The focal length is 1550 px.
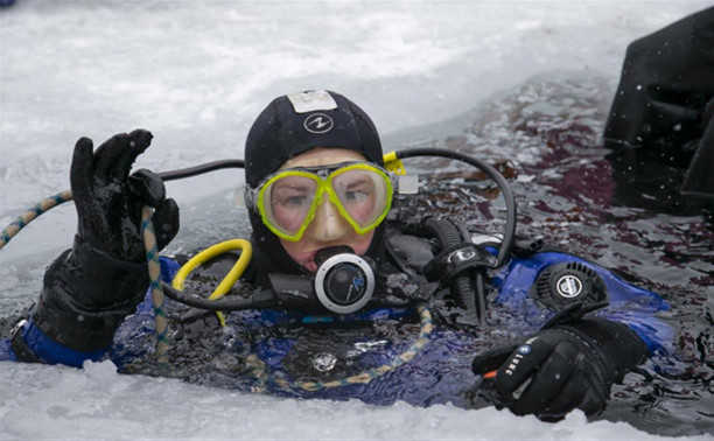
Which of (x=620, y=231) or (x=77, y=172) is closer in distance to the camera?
(x=77, y=172)

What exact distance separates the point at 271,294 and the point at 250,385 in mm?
385

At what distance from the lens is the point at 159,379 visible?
14.5ft

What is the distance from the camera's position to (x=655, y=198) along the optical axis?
26.3ft

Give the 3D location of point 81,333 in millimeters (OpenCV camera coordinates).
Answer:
(-814, 332, 4562)

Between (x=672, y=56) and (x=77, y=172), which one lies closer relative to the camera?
(x=77, y=172)

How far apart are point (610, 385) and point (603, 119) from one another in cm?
629

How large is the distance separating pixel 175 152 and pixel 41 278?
2388 mm

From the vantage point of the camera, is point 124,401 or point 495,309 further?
point 495,309

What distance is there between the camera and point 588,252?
22.9ft

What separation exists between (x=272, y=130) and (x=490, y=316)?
1014 millimetres

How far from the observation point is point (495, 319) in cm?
544

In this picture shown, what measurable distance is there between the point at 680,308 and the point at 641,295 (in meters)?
0.26

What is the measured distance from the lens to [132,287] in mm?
4594

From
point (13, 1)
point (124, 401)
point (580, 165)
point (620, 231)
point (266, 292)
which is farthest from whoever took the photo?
point (13, 1)

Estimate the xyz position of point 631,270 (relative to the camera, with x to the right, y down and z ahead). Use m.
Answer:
(1.18, 0.21, 6.66)

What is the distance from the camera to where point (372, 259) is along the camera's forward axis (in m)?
5.32

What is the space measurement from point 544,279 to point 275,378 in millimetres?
1230

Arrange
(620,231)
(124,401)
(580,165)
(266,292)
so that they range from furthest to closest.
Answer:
1. (580,165)
2. (620,231)
3. (266,292)
4. (124,401)

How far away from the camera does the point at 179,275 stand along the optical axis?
18.0 ft

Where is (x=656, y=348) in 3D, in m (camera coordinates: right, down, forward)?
(0.98, 0.42, 5.09)

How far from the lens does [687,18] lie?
898 cm

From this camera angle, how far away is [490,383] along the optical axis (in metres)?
4.46
